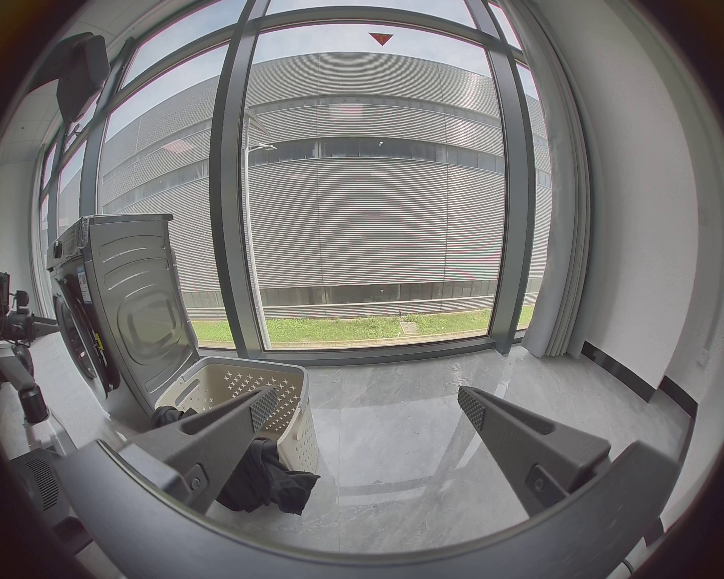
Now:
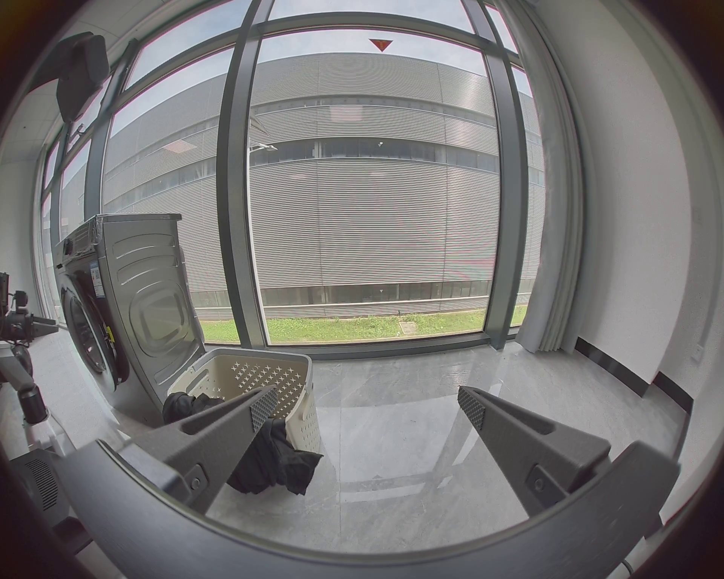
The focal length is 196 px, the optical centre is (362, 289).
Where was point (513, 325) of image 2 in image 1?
[519, 328]
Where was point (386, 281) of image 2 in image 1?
[387, 281]
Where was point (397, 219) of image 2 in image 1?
[399, 220]
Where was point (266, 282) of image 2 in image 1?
[266, 282]
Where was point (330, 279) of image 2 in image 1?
[331, 279]
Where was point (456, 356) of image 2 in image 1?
[460, 361]
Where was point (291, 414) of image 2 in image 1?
[284, 436]
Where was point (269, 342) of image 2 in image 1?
[268, 344]
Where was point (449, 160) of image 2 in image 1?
[450, 160]
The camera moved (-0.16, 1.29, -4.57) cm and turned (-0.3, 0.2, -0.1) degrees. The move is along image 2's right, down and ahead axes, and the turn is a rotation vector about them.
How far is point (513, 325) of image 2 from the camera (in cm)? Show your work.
Same point in image 1: (519, 328)
Lens distortion: too large to triangulate
Depth by eye ≈ 116.0 cm
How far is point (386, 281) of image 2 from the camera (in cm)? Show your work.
Same point in image 1: (387, 281)
Lens distortion: small
Corrected for the turn = (387, 281) rotated by (0.3, -0.2, 0.1) degrees = (386, 280)
Parallax in y = 280 − 281 = -1 px, too small to triangulate
Depth by eye ≈ 104.9 cm
